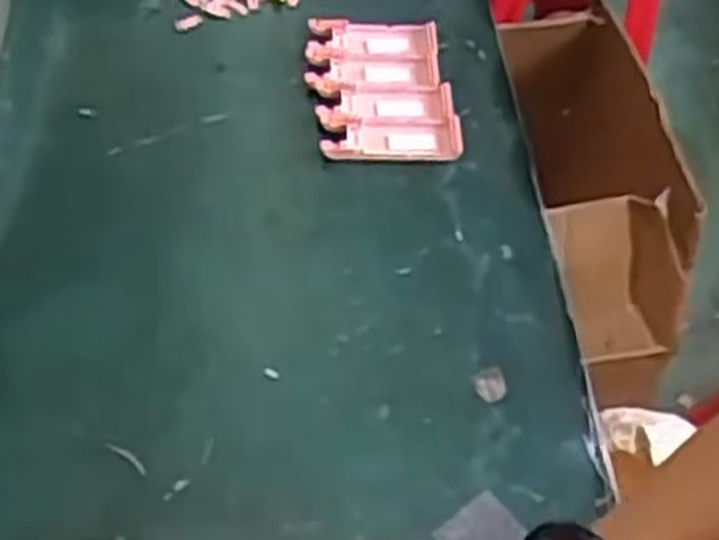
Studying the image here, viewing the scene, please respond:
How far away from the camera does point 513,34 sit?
1256 mm

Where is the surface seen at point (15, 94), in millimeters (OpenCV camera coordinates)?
(-254, -130, 789)

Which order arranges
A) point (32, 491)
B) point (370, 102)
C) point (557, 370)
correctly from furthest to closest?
point (370, 102), point (557, 370), point (32, 491)

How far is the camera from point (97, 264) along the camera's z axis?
0.71 meters

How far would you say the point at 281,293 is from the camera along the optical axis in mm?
710

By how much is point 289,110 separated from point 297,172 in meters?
0.06

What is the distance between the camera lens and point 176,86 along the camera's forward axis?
827 mm

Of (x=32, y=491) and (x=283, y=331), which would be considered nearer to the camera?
(x=32, y=491)

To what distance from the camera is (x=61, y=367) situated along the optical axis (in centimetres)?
65.8

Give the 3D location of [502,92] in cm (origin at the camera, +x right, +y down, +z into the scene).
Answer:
(11.4, -14.1, 84.2)

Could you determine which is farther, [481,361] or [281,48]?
[281,48]

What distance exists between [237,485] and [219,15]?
0.44 m

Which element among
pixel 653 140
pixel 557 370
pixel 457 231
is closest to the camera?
pixel 557 370

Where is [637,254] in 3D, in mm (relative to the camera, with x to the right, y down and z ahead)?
(292, -16, 1115)

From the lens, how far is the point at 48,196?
74.2 centimetres

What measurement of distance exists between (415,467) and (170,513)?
0.468ft

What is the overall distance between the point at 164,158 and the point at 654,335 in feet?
2.10

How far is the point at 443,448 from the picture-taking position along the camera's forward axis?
0.64 meters

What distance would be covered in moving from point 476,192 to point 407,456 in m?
0.23

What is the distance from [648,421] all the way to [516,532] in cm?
30.5

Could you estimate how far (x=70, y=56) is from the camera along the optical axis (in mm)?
844

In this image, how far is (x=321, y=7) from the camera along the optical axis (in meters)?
0.89

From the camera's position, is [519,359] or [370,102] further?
[370,102]
